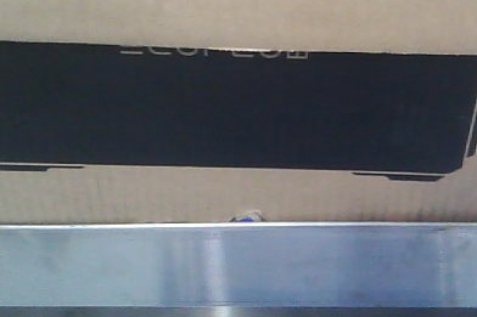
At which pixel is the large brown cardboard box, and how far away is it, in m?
(188, 6), 0.240 m
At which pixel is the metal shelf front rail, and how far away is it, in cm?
(158, 276), 33.7 cm
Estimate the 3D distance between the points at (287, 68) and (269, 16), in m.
0.04
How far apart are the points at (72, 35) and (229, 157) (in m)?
0.10
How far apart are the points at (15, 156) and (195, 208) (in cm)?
9.3
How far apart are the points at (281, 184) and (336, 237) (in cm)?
4.4
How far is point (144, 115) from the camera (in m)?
0.28
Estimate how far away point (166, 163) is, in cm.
29.9
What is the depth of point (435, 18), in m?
0.24
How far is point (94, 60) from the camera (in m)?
0.27
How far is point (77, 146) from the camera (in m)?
0.29
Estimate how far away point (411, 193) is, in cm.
30.9
